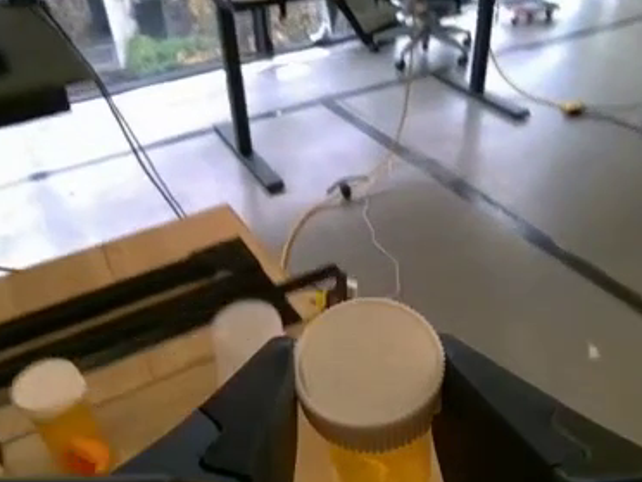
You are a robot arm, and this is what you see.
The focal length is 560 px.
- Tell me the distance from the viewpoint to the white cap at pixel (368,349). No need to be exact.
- 4 inches, roughly.
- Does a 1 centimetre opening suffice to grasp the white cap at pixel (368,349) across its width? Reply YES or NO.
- NO
